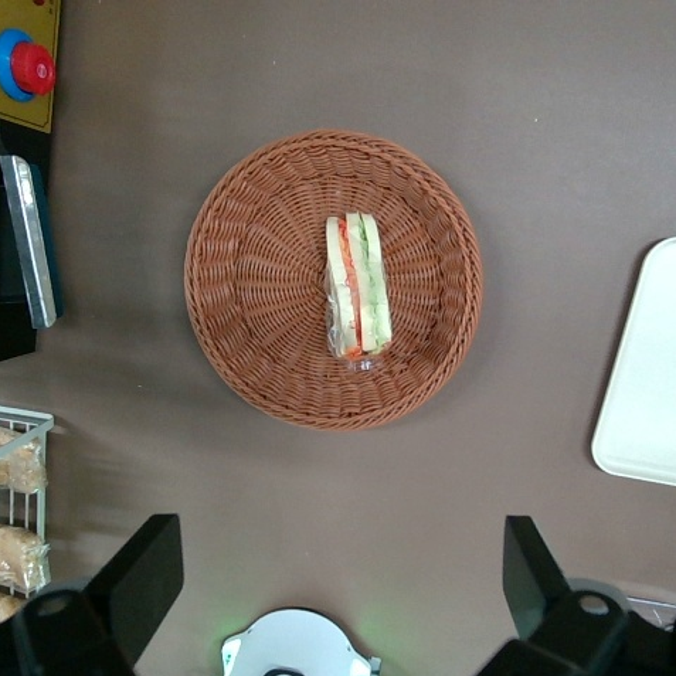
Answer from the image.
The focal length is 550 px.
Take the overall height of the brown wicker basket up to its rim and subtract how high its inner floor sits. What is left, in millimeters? 47 mm
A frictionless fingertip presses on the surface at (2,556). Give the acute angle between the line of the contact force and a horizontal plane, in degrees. 81°
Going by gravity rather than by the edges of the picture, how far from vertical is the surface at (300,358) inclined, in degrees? 78°
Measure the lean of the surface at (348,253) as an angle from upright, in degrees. 54°
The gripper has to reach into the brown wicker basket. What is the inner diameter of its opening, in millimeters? 276 mm
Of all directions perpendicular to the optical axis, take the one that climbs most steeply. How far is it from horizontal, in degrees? 14°
